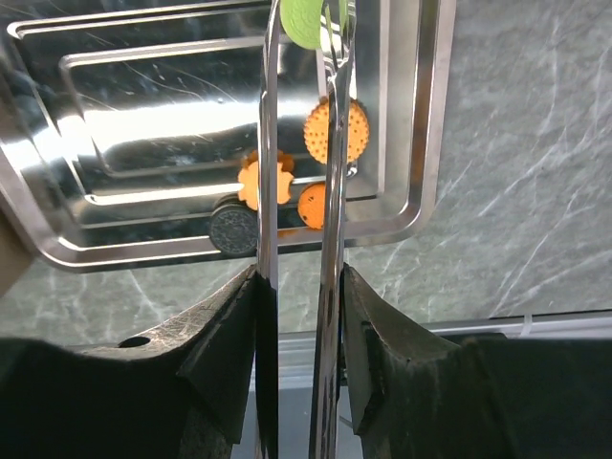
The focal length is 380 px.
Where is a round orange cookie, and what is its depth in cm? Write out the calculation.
Location: (311, 203)
Edges: (311, 185), (311, 228)
Apparent size = 228 - 185 = 43 px
True size ≈ 3.8 cm
Distance from the camera = focal length × true size / apparent size = 380 × 3.8 / 43 = 33.6 cm
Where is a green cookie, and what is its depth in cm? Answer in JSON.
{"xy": [300, 14], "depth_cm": 24.2}
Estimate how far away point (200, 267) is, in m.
0.355
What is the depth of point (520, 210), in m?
0.342
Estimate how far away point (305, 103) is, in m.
0.277
